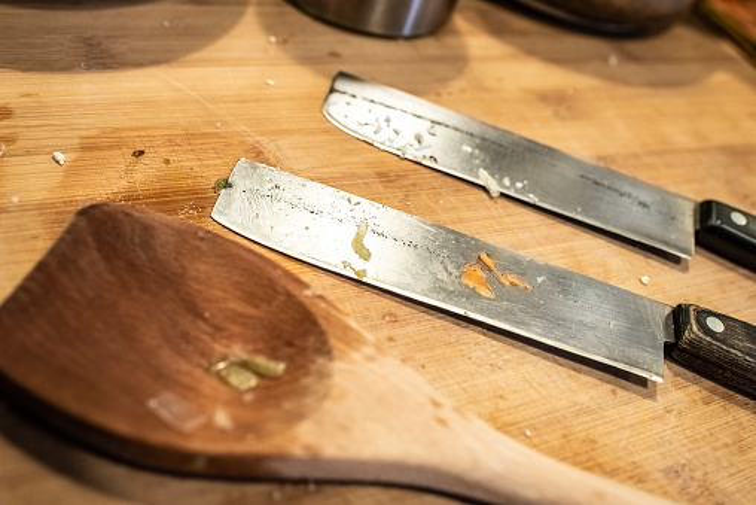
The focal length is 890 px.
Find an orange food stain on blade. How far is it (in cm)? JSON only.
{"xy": [479, 276], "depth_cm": 30.6}
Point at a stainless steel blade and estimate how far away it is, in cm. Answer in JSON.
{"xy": [445, 267], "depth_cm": 30.4}
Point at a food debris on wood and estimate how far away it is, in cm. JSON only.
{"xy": [246, 370], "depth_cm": 26.6}
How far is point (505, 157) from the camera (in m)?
0.351
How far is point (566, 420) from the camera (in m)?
0.293
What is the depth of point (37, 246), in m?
0.280
